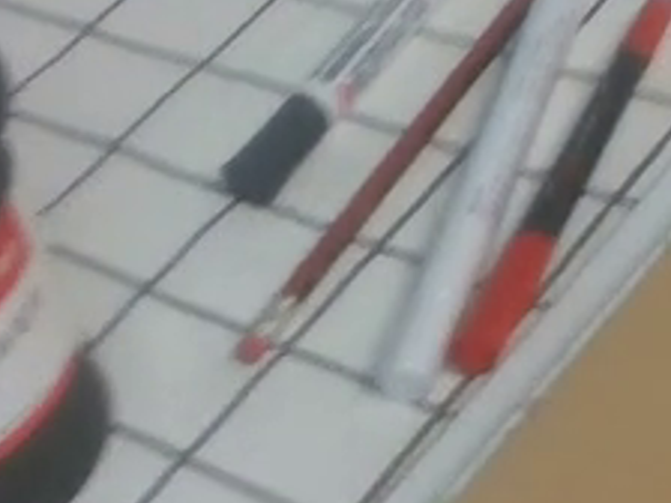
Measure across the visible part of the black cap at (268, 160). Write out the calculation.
Actual span ≈ 3.6 cm
Opposite edges: (236, 197), (320, 103)
Span in the image = √((320 - 236)² + (197 - 103)²) = 126 px
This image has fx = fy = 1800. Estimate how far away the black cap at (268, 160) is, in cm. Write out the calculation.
Distance from the camera = focal length · actual span / span in the image = 1800 · 3.6 / 126 = 51.4 cm
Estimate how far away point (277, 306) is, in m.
0.461
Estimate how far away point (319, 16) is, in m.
0.545
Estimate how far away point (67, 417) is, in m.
0.419
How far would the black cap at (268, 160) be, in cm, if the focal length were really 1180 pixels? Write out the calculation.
Distance from the camera = focal length · actual span / span in the image = 1180 · 3.6 / 126 = 33.7 cm
